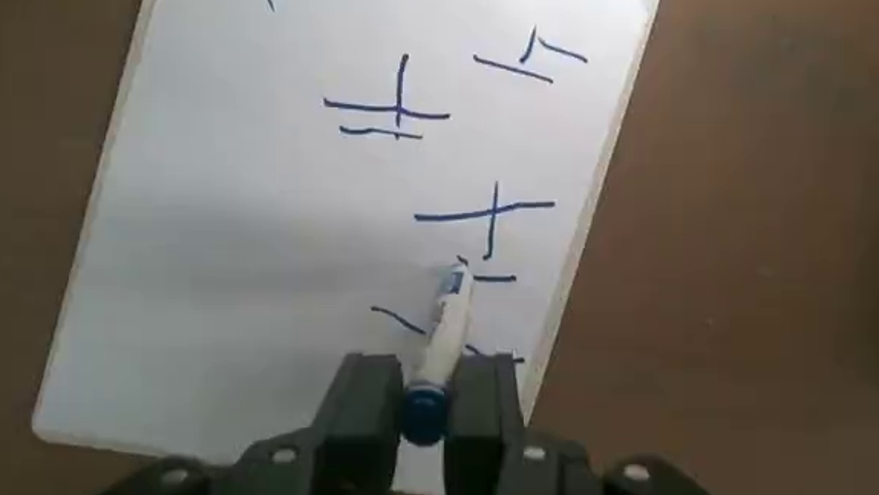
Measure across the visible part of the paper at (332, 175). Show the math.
Real size ~ 21.8 cm
Edge pixels: (117, 110), (577, 249)
Size in pixels = sqrt((577 - 117)**2 + (249 - 110)**2) = 481 px
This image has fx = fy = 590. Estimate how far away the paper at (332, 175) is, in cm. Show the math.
Depth = focal length * real size / size in pixels = 590 * 21.8 / 481 = 26.7 cm
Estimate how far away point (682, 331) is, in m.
0.320
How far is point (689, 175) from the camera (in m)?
0.310
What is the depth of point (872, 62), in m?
0.327
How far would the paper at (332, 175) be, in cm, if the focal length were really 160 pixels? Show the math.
Depth = focal length * real size / size in pixels = 160 * 21.8 / 481 = 7.3 cm
